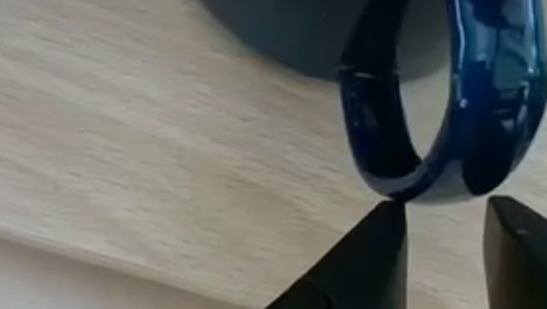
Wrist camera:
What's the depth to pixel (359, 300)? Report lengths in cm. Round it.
about 7 centimeters
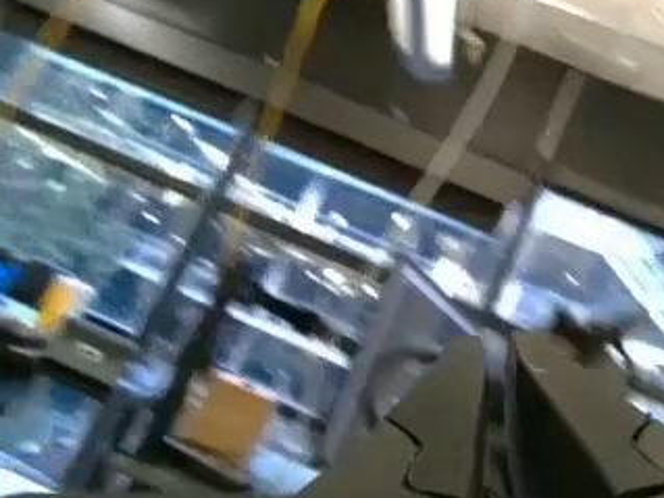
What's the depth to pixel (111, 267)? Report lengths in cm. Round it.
about 354 centimeters
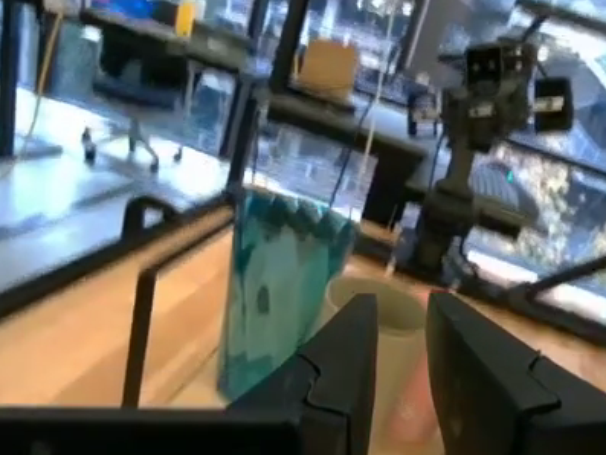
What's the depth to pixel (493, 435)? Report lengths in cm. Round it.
about 6 centimeters
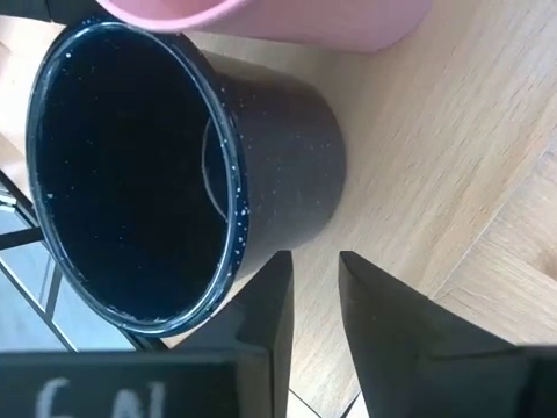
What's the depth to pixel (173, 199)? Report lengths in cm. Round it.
about 18 centimeters
